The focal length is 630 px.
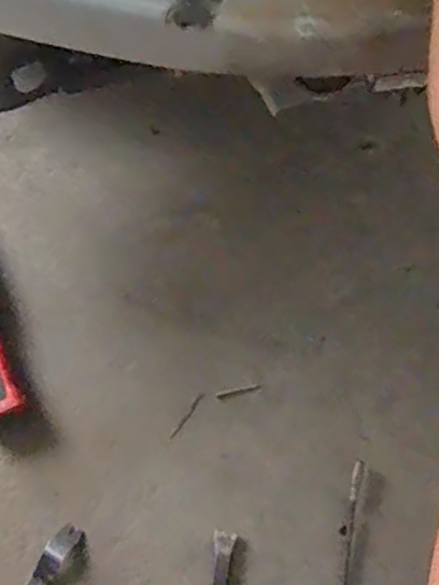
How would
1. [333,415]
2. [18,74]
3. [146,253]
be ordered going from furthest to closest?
[146,253] > [333,415] > [18,74]

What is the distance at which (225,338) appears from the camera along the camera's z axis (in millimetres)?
724

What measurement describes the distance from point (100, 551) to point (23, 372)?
0.667ft

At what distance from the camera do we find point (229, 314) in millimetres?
731

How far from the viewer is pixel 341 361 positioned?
694mm

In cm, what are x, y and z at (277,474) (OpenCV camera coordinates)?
(6.1, 19.1, 66.0)

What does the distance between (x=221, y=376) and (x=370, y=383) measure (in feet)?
0.54

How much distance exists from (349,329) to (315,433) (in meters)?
0.12

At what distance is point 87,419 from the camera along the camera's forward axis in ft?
2.29

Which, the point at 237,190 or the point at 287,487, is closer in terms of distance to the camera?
the point at 287,487

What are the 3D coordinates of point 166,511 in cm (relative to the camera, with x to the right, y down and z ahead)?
(-5.4, 22.7, 66.5)

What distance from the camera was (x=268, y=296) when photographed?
735 mm

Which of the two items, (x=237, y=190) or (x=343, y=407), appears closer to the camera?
(x=343, y=407)

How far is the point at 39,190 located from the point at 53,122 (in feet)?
0.31

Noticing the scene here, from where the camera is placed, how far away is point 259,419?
0.69 m

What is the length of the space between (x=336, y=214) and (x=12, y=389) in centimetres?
41.1

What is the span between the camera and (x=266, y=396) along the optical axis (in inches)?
27.37

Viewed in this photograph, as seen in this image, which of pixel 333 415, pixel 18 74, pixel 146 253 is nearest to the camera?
pixel 18 74

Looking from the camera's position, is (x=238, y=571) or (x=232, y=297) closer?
(x=238, y=571)

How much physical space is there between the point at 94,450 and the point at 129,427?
0.141 ft

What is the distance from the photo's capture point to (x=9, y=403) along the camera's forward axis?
0.67 metres

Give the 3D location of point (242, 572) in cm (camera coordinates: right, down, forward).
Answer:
(2.4, 27.8, 63.0)

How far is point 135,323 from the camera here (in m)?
0.73
